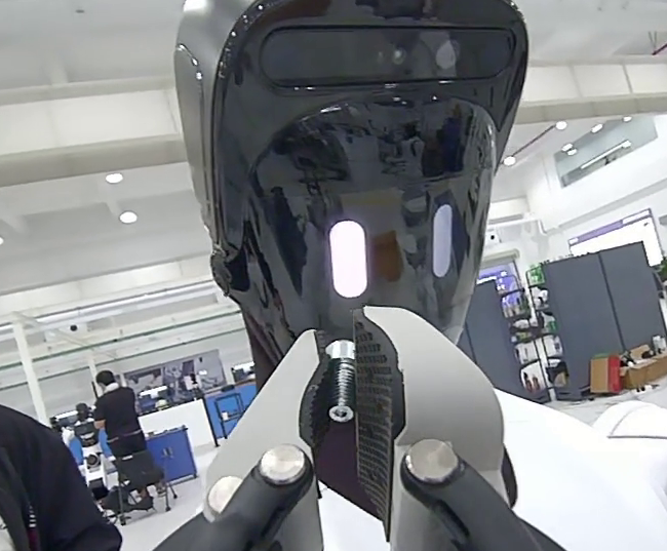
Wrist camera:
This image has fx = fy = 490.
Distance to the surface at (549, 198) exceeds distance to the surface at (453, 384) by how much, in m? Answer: Around 6.25 m deeper.
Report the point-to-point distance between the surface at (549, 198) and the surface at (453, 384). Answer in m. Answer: I'd say 6.89 m.
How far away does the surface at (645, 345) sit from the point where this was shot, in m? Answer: 4.17 m from the camera.
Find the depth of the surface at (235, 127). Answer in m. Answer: 0.20 m or so.
